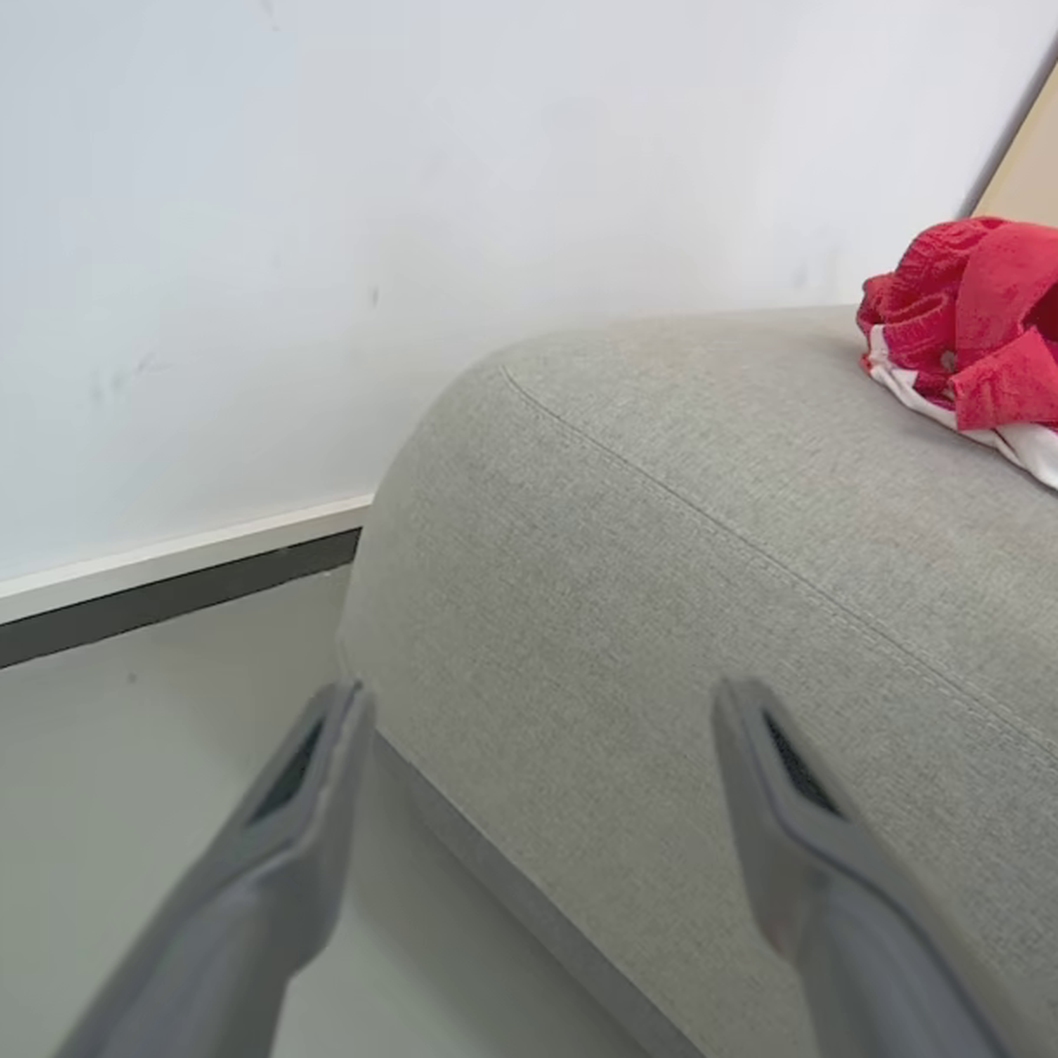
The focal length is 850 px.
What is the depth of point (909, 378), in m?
0.45
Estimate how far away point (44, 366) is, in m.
0.49
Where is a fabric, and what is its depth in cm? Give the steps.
Location: (1017, 328)
Edges: (983, 432), (1056, 230)
Size in the image = √((1056 − 983)² + (432 − 230)²) = 215 px
True size ≈ 10.0 cm
Depth = focal length × true size ÷ size in the image = 850 × 10.0 ÷ 215 = 39.5 cm
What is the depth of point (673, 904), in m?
0.40
